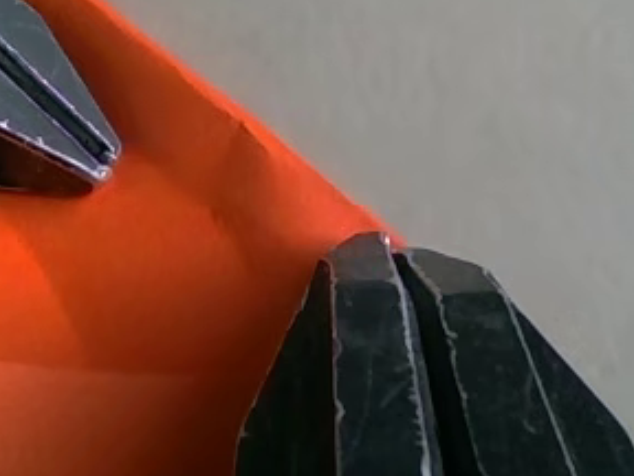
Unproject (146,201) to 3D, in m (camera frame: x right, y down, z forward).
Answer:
(-0.021, -0.005, 0.109)

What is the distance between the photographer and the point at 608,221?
11.7 centimetres

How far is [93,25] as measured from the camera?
0.116 metres

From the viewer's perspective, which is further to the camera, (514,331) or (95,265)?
(95,265)

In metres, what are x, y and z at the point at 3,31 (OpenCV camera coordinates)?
(-0.037, -0.024, 0.099)

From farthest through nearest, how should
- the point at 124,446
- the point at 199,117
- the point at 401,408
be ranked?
the point at 199,117, the point at 124,446, the point at 401,408

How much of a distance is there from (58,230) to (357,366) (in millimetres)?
53

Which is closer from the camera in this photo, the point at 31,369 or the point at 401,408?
the point at 401,408

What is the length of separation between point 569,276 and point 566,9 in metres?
0.045

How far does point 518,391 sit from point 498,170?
5.5 centimetres

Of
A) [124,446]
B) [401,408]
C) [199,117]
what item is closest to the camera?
[401,408]

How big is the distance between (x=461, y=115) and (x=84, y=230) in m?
0.054

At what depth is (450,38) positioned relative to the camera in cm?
12.7

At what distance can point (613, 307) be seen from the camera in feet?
0.366

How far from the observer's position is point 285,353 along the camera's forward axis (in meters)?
0.075

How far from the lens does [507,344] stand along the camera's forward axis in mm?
74

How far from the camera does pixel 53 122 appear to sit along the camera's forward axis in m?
0.103

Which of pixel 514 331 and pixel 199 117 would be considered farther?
pixel 199 117

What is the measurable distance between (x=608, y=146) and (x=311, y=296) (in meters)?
0.059

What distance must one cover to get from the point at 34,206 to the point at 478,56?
2.60 inches

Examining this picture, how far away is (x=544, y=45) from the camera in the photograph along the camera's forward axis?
128mm

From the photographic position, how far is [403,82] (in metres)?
0.123

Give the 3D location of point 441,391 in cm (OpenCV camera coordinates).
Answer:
(1.0, 1.2, 7.0)
